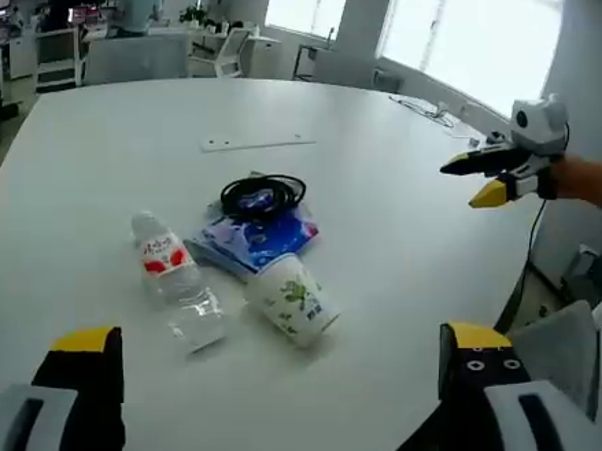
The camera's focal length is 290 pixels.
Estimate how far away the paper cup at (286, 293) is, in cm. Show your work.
Physical size: about 8.4 cm
Opposite edges: (261, 268), (323, 329)
Apparent size = sqrt((323 - 261)^2 + (329 - 268)^2) = 87 px
Depth = focal length * physical size / apparent size = 290 * 8.4 / 87 = 28.0 cm
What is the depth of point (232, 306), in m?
0.299
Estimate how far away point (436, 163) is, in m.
0.816
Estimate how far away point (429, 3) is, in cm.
203.2
